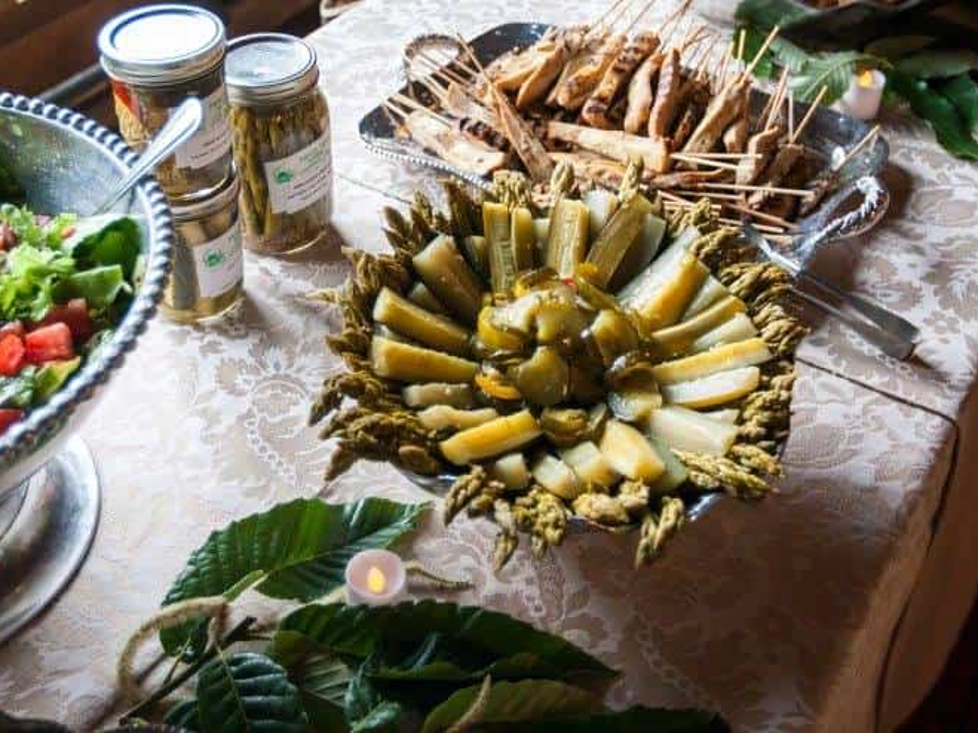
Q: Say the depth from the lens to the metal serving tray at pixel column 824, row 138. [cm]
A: Looks like 141 centimetres.
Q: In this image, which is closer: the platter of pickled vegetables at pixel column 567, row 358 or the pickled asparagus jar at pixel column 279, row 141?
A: the platter of pickled vegetables
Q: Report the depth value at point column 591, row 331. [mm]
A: Depth: 1043 millimetres.
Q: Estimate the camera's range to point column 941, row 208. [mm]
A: 1386 millimetres from the camera.
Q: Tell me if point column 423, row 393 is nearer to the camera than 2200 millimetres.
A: yes
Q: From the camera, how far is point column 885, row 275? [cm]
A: About 130 centimetres.
